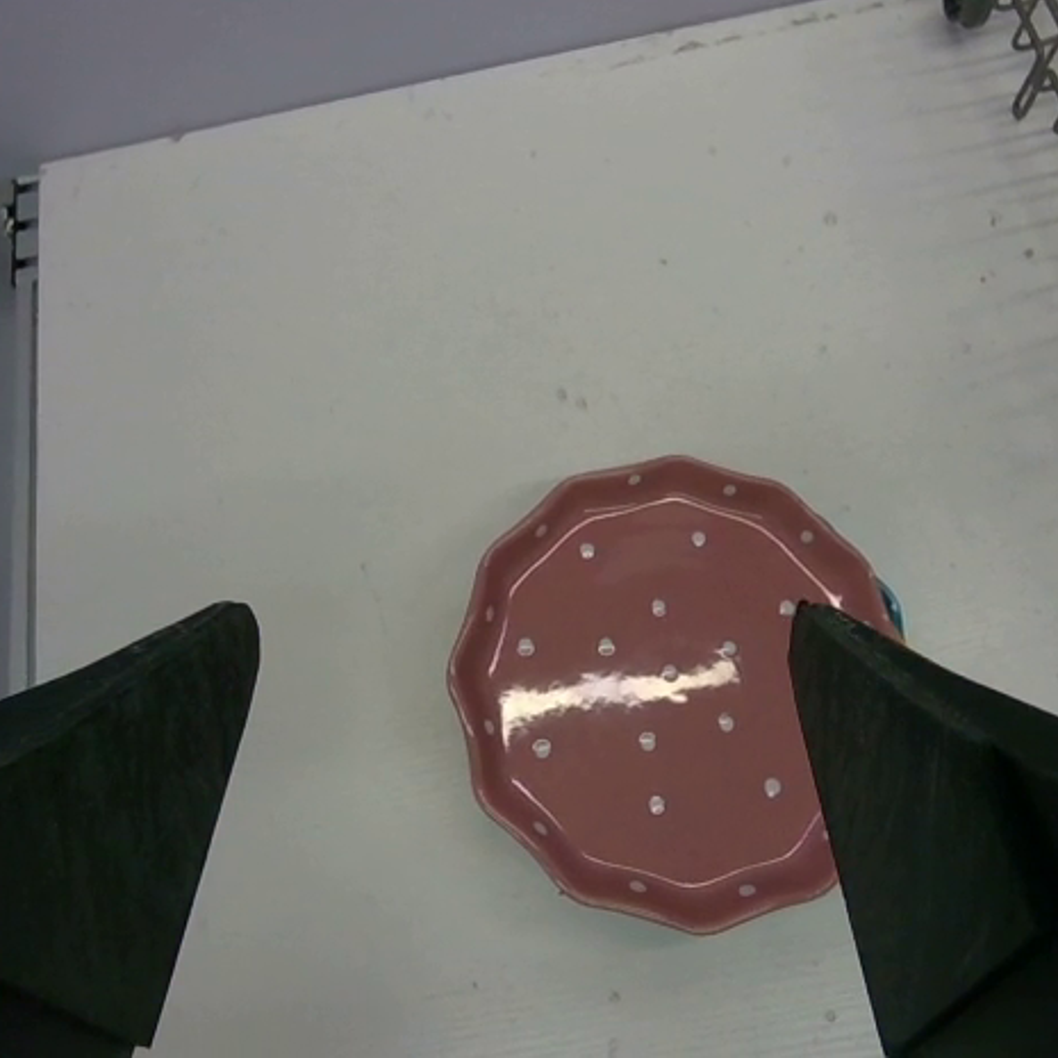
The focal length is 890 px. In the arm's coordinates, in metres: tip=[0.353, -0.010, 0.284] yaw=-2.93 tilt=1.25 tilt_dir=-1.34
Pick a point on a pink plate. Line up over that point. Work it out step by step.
Pink plate: at (617, 672)
Spot straight below the gripper: (587, 762)
Error right in the image ≈ 0.014 m
Error up in the image ≈ 0.037 m
Image right, in the arm's axes = (cos(yaw), sin(yaw)) = (cos(-2.93), sin(-2.93)) = (-0.978, -0.210)
Image up, in the arm's axes = (-sin(yaw), cos(yaw)) = (0.210, -0.978)
Move = error right × image right + error up × image up = 0.014 × (-0.978, -0.210) + 0.037 × (0.210, -0.978) = (-0.006, -0.039) m
New position = tip + move = (0.353, -0.010) + (-0.006, -0.039) = (0.347, -0.049) m
Length of the move = √((-0.006)² + (-0.039)²) = 0.039 m
Lined up to begin with (within 0.02 m)? 0.039 ≥ 0.02, so no
